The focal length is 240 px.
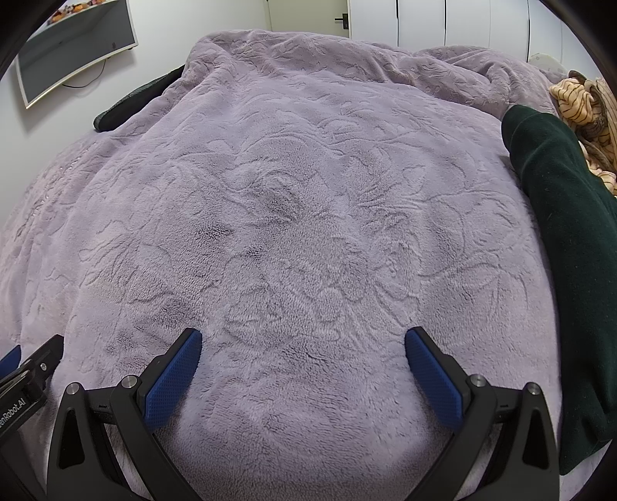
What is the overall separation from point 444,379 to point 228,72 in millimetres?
366

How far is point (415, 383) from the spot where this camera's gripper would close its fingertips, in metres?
0.070

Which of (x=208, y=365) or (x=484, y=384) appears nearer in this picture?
(x=484, y=384)

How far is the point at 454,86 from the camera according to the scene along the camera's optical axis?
25.8 centimetres

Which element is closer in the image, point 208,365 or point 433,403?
point 433,403

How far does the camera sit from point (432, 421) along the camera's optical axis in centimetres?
7.2

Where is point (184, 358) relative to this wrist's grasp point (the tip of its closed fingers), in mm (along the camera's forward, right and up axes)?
(-46, -49, -7)

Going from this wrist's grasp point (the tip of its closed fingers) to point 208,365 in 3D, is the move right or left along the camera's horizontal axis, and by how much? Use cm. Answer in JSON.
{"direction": "left", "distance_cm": 4.4}

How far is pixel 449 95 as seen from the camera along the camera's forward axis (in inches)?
10.68

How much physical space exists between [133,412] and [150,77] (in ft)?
1.997

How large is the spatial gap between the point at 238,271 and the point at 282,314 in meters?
0.031

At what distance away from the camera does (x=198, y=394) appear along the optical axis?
8.4 centimetres

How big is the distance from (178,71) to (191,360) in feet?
1.685

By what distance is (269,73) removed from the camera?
0.248 meters

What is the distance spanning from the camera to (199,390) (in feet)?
0.280

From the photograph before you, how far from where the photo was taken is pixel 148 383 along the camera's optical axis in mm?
61

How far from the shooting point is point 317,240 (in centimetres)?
12.1

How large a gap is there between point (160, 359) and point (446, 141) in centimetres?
24.3

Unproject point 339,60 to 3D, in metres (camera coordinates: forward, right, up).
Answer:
(0.264, 0.059, 0.293)

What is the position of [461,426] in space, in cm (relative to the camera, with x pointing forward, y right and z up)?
(4.5, 4.9, -5.2)

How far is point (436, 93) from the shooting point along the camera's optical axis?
28.1cm

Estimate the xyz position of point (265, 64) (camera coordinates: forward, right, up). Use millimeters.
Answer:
(257, -51, 274)
